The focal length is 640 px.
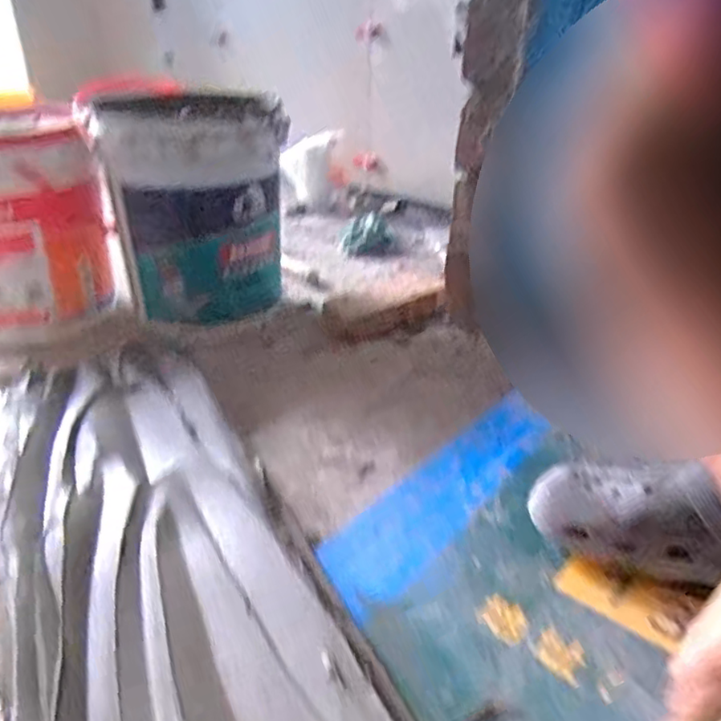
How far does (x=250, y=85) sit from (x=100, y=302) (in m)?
0.70

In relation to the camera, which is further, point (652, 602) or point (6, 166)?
point (6, 166)

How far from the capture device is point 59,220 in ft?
3.39

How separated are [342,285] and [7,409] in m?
0.73

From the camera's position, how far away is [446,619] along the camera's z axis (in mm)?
502

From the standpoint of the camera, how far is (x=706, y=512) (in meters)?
0.51

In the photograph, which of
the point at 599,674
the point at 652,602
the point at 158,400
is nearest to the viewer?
the point at 599,674

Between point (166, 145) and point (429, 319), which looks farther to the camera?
point (429, 319)

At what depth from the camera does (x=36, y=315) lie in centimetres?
102.5

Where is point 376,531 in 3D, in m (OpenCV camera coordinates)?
(0.014, 0.156, 0.584)

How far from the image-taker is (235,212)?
1.00 metres

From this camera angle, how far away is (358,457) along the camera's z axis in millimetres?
740

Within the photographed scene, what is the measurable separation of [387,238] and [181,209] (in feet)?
2.13

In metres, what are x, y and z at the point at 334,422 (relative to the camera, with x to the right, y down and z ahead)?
(-0.033, 0.078, 0.803)

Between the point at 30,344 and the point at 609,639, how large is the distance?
0.97 metres

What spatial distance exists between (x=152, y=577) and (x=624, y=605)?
379 millimetres

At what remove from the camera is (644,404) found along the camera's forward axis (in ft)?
2.39

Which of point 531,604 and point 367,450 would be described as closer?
point 531,604

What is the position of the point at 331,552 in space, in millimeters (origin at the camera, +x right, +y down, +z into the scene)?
(-25, 167, 554)

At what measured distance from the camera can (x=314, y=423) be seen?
801mm

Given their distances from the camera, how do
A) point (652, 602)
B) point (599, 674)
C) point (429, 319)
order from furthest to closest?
point (429, 319)
point (652, 602)
point (599, 674)

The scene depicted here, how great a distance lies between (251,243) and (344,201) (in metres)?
0.81

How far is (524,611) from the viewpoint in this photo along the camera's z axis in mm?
509
